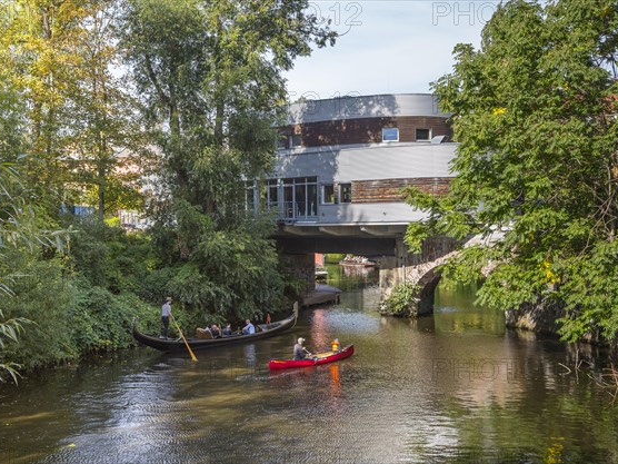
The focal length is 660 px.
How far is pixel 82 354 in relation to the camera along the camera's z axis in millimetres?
26030

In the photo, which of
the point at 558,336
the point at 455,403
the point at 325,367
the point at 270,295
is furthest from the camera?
the point at 270,295

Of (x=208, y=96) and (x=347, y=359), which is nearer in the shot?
(x=347, y=359)

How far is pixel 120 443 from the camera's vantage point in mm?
15821

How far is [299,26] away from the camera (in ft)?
120

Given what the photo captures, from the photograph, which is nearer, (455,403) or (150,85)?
(455,403)

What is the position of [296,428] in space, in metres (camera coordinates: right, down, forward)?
(-0.33, 5.04, 16.79)

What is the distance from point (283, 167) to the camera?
39184mm

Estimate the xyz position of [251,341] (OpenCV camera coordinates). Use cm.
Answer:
(-261, 497, 2993)

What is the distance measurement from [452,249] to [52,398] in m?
22.1

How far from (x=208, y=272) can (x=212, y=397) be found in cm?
1377

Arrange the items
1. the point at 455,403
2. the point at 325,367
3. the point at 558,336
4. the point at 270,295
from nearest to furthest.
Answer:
1. the point at 455,403
2. the point at 325,367
3. the point at 558,336
4. the point at 270,295

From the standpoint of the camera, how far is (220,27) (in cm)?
3389

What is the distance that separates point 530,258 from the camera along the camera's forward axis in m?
20.9

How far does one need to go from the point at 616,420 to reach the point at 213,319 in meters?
19.7

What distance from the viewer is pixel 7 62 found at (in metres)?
29.9

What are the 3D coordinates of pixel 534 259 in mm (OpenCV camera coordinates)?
(7161, 884, 20737)

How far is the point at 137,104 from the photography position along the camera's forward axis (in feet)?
111

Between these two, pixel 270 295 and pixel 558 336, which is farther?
pixel 270 295

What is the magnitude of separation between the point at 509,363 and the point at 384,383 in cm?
585

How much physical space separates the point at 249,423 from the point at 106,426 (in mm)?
3715

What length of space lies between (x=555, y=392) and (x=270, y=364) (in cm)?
966

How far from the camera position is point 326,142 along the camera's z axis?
39676 mm
